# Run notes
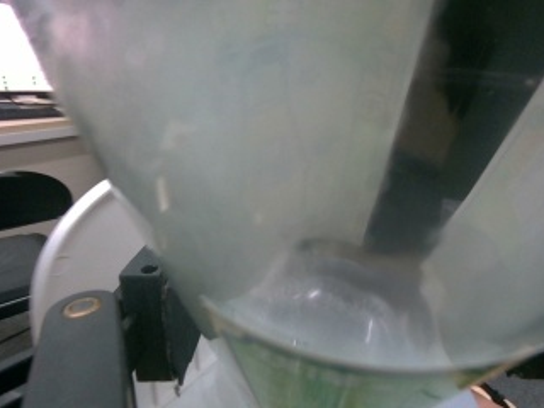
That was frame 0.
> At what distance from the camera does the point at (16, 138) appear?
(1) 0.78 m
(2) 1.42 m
(2)
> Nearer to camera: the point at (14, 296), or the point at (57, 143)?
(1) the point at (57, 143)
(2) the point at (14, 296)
(2)
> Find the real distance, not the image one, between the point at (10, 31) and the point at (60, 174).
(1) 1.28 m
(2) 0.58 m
(2)
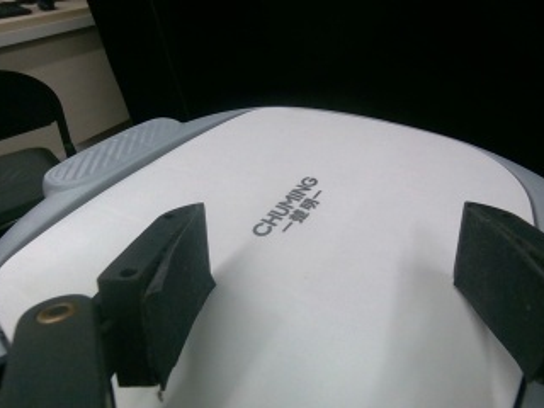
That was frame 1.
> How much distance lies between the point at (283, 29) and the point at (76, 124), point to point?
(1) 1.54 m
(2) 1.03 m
(2)
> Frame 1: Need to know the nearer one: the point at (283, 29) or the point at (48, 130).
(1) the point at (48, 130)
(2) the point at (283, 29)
(2)
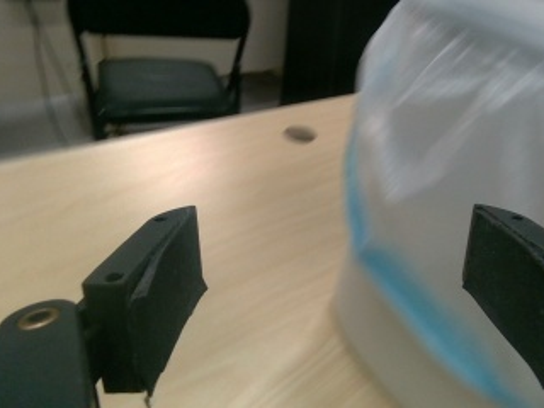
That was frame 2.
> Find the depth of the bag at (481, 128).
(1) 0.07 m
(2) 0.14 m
(2)
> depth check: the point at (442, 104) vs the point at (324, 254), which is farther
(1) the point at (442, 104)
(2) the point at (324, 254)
(2)
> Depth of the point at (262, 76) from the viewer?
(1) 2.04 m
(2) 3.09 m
(1)
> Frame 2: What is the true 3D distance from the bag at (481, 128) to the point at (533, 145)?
0.02 m
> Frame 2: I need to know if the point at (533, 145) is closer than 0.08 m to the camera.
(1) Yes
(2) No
(2)
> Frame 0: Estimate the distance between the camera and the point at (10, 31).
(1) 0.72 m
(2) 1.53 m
(2)
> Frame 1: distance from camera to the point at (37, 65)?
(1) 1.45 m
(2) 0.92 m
(1)
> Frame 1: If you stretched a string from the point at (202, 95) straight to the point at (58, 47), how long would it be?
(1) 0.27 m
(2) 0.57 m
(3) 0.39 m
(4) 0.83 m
(2)
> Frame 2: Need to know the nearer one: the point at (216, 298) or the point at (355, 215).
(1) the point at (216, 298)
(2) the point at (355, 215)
(2)
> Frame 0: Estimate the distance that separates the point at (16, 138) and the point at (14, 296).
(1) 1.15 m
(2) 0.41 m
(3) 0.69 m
(3)
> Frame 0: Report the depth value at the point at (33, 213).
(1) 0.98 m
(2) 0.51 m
(1)
